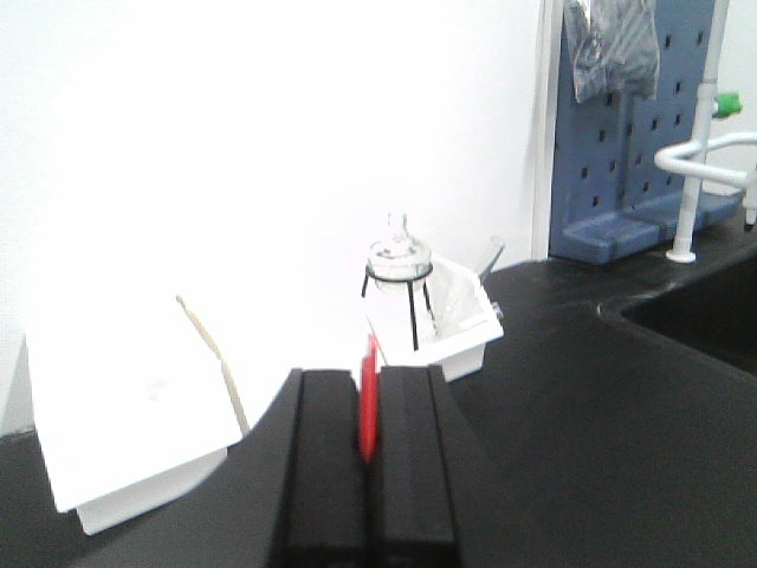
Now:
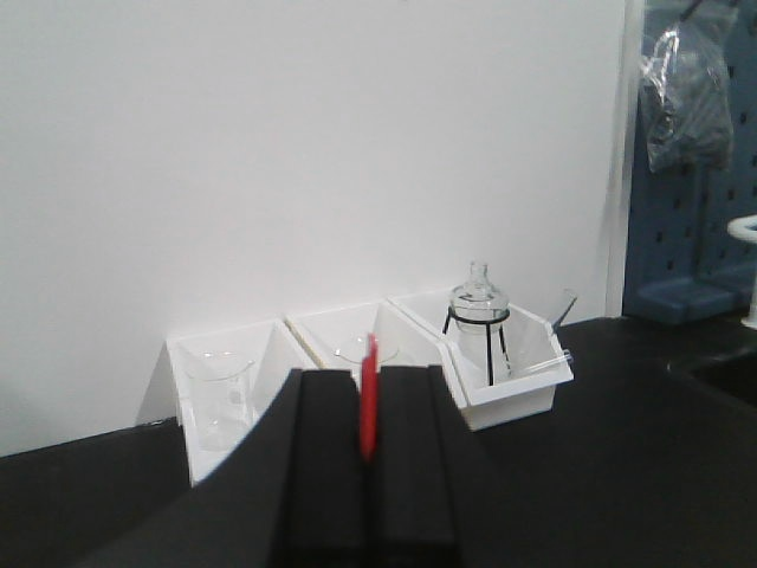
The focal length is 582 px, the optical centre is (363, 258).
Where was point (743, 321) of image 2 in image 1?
[668, 254]
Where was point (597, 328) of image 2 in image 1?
[524, 273]
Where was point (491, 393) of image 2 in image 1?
[417, 359]
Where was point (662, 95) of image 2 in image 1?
[588, 15]
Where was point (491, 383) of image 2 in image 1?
[416, 348]
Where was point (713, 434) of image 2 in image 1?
[649, 382]
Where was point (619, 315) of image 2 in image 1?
[545, 257]
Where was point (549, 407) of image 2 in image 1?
[479, 367]
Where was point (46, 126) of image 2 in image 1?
out of view
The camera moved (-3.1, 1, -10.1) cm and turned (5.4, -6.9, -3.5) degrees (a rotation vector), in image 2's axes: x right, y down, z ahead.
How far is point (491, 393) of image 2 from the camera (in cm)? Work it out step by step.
Match in image 1: (417, 359)
Lens distortion: small
Without the rotation = (417, 359) rotated by (-5.4, 6.9, 3.5) degrees = (483, 425)
Disparity in y = 425 − 393 = 32 px
Pixels from centre = 425 − 258 = 167 px
Depth = (focal length × move down − pixels from centre × move ahead) ÷ disparity = (582 × 1 − 167 × (-10.1)) ÷ 32 = (582 − (-1686.7)) ÷ 32 = 2268.7 ÷ 32 = 70.9 cm
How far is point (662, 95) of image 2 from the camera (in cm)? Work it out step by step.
Match in image 1: (588, 15)
Lens distortion: small
Without the rotation = (588, 15) rotated by (-5.4, 6.9, 3.5) degrees = (677, 82)
Disparity in x = 677 − 662 = 15 px
Pixels from centre = 677 − 363 = 314 px
Depth = (focal length × move right − pixels from centre × move ahead) ÷ disparity = (582 × (-3.1) − 314 × (-10.1)) ÷ 15 = (-1804.2 − (-3171.4)) ÷ 15 = 1367.2 ÷ 15 = 91.1 cm
